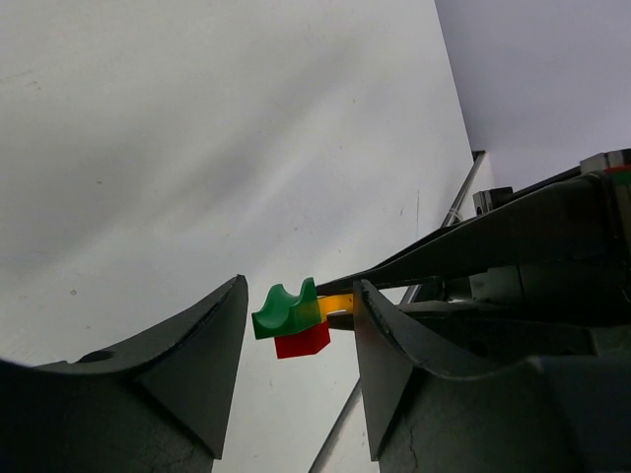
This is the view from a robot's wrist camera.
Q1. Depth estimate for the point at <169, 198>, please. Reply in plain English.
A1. Depth: 25.9 centimeters.

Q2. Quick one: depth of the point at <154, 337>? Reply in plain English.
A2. Looks like 8.7 centimeters.

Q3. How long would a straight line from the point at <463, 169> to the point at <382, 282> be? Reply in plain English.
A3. I'd say 57.0 centimeters.

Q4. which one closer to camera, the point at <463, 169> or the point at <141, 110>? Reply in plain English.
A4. That's the point at <141, 110>.

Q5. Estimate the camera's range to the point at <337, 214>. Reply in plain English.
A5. 39.8 centimeters.

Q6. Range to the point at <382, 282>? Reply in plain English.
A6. Estimated at 16.3 centimeters.

